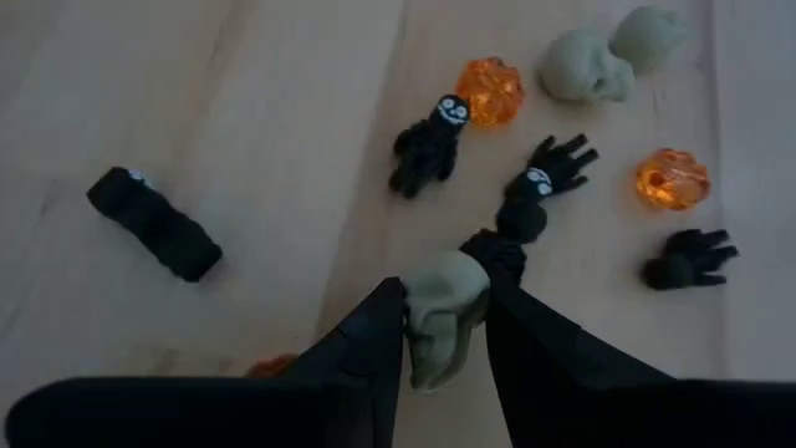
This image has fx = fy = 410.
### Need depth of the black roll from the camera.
0.096 m

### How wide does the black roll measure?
0.011 m

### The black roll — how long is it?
0.034 m

